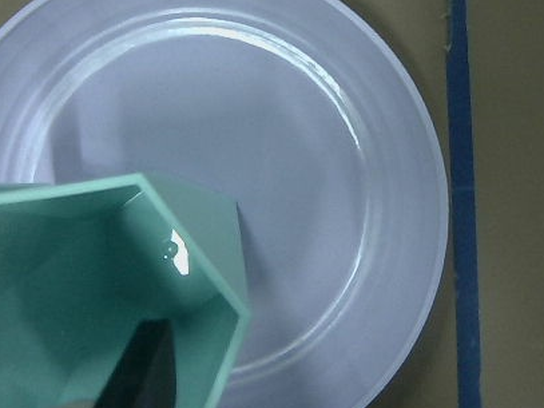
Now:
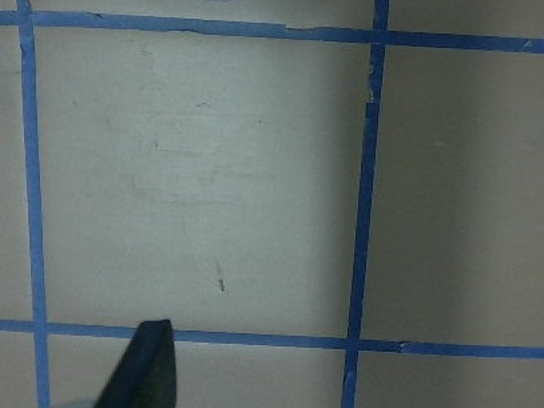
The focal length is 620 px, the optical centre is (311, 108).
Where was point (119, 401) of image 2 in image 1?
on the gripper
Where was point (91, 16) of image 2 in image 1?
out of view
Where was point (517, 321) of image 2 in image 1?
out of view
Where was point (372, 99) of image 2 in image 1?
out of view
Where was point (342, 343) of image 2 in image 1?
out of view
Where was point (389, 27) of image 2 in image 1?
out of view
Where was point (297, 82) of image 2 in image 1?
out of view
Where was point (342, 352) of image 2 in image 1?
out of view
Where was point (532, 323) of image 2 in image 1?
out of view
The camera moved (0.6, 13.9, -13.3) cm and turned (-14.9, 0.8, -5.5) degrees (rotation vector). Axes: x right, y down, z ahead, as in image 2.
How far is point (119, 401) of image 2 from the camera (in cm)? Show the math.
Same point in image 1: it moves with the camera, so can't triangulate
Depth ≈ 11.2 cm
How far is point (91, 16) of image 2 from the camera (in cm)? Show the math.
Same point in image 1: out of view, so can't triangulate
Depth ≈ 42.1 cm
